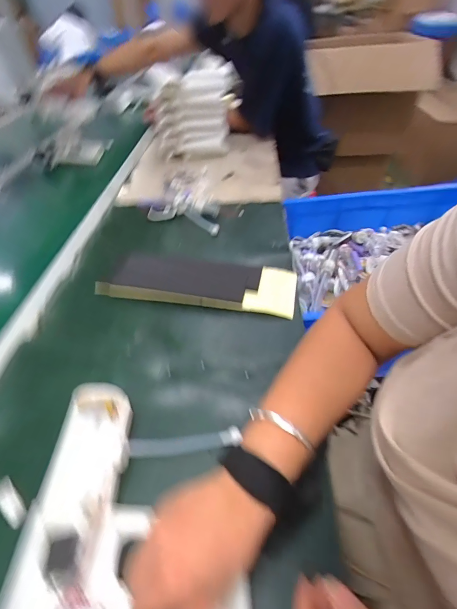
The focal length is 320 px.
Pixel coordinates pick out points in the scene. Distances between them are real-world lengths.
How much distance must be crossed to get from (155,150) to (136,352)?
2.299 feet

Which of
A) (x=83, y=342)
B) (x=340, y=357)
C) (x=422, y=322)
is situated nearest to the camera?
(x=422, y=322)

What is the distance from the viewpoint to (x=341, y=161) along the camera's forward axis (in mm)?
1690

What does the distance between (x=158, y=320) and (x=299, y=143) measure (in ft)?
3.644

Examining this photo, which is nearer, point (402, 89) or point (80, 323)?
point (80, 323)

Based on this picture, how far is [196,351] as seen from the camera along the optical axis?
43.9 cm

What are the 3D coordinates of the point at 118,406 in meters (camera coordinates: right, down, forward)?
(-0.120, 0.111, 0.345)

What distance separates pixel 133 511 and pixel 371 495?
254 mm

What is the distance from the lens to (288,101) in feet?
3.630

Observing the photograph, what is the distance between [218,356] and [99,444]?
0.582 feet

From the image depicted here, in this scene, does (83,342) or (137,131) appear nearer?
(83,342)

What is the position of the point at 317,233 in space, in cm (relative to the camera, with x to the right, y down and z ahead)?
(25.1, -20.1, 89.1)

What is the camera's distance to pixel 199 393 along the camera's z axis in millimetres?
397

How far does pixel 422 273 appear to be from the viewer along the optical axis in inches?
9.42

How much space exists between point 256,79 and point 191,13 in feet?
0.858

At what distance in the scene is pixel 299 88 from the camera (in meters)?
1.035

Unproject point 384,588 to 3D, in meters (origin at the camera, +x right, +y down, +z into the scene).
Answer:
(0.159, 0.290, 0.323)

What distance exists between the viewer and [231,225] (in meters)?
0.653

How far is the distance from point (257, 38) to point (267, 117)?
0.353 meters

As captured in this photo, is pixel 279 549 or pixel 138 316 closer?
pixel 279 549

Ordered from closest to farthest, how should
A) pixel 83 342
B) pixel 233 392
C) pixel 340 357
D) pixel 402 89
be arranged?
pixel 340 357 → pixel 233 392 → pixel 83 342 → pixel 402 89

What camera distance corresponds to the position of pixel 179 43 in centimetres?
105.8

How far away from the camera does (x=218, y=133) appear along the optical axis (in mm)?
889
